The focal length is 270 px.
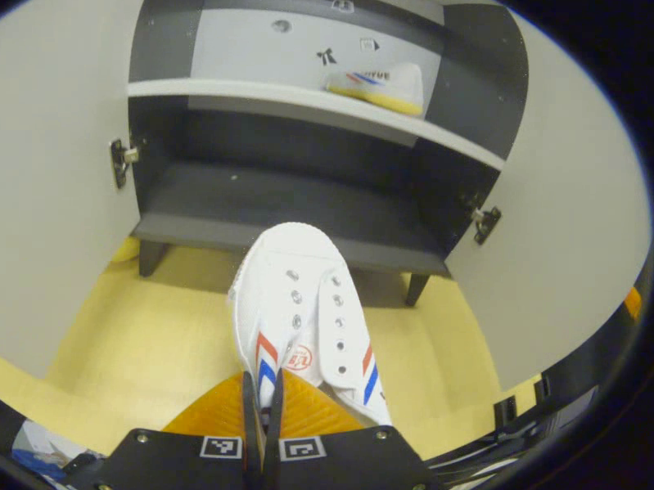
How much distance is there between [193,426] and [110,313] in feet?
0.691

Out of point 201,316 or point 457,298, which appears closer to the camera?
point 201,316

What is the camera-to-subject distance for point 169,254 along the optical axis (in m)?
0.263

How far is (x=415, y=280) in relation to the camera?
310 mm

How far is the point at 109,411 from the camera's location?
0.117 metres

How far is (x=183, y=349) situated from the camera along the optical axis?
193mm

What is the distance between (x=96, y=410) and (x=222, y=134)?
1.309 ft

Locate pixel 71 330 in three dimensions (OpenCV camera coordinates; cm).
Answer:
(-24.4, 10.3, 15.2)

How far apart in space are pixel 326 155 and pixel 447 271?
0.776 feet

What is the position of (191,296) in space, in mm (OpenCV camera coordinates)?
(-136, 62, 236)

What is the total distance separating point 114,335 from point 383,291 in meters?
0.306

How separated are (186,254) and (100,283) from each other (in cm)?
11.2

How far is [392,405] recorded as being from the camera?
197 mm

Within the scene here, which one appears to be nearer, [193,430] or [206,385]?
[193,430]

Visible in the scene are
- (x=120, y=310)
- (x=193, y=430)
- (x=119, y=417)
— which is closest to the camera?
(x=193, y=430)

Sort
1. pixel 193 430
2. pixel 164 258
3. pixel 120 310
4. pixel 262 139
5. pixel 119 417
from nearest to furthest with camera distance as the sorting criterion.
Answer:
pixel 193 430
pixel 119 417
pixel 120 310
pixel 164 258
pixel 262 139

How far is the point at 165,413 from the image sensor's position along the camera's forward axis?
14.3cm

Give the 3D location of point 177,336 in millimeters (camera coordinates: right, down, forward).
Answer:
(-134, 100, 200)

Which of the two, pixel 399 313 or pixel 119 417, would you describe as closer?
pixel 119 417

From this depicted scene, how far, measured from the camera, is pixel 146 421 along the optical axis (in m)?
0.128

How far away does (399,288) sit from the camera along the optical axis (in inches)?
13.06

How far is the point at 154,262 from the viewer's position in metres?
0.238

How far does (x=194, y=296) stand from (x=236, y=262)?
0.070 meters
